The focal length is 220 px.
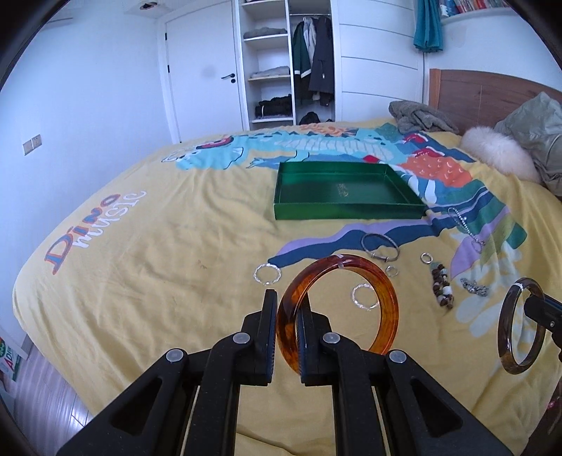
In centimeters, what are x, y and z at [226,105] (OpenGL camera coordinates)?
(-64.3, 143.9, -194.8)

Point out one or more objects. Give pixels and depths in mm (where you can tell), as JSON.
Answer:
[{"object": "amber bangle", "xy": [382, 298]}, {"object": "yellow bedspread", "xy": [140, 246], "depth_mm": 360}]

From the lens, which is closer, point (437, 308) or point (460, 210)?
point (437, 308)

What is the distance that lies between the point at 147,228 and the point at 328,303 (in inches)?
15.81

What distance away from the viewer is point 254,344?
0.243 ft

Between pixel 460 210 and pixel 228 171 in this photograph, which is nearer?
pixel 460 210

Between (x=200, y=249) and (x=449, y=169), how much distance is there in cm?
68.0

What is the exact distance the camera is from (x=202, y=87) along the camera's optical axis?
181.3cm

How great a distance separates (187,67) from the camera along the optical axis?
1.64 metres

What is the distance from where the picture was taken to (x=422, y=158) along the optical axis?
0.60 metres

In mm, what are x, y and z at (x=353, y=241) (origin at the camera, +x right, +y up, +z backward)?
(110, -3, -340)

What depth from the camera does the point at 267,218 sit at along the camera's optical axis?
0.41 metres

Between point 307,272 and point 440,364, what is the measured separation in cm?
21.8

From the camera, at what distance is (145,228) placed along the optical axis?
40.8cm

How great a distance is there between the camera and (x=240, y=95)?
1870 millimetres

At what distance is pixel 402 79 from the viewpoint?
1.16 meters

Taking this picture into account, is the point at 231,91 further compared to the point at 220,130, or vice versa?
the point at 220,130

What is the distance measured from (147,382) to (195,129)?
267.9 cm
